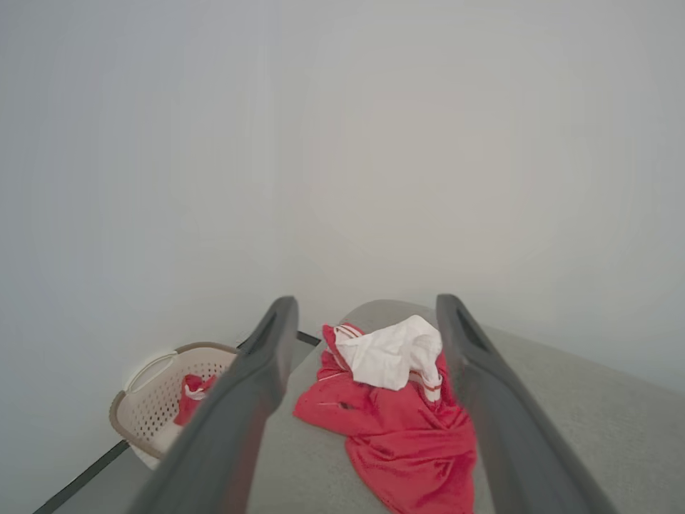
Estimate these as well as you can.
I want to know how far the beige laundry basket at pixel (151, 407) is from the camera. Approximately 69.5 centimetres.
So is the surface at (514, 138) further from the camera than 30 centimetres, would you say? Yes.
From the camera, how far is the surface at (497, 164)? It's 55.9 centimetres away.
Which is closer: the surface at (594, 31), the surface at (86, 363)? the surface at (594, 31)
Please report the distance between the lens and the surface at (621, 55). 42.1 centimetres or so.
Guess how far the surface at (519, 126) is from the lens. Estimated at 51.9 centimetres.
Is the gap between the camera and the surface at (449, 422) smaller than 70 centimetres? Yes.
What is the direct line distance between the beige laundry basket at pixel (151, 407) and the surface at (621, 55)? Close to 96.2 centimetres.
